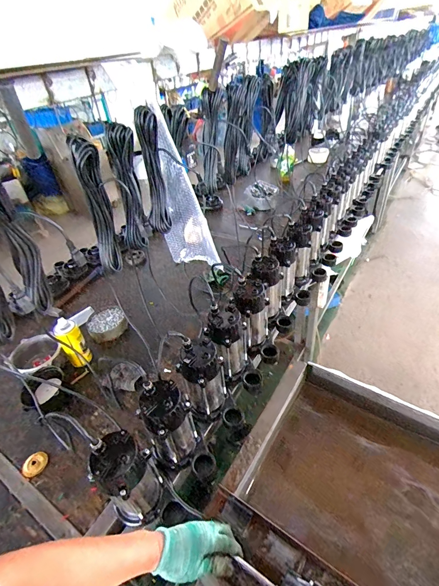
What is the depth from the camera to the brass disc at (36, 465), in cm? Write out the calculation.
Edges: (45, 452), (24, 477)
Real size across the line of sight ~ 8.2 cm
Apparent size = sqrt((45 - 24)**2 + (477 - 452)**2) = 33 px
Focal length ~ 310 px
Distance = focal length * real size / apparent size = 310 * 8.2 / 33 = 77.0 cm
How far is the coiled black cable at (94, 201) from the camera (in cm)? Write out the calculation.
Edges: (79, 135), (118, 271)
Real size across the line of sight ~ 38.0 cm
Apparent size = sqrt((118 - 79)**2 + (271 - 135)**2) = 141 px
Distance = focal length * real size / apparent size = 310 * 38.0 / 141 = 83.5 cm
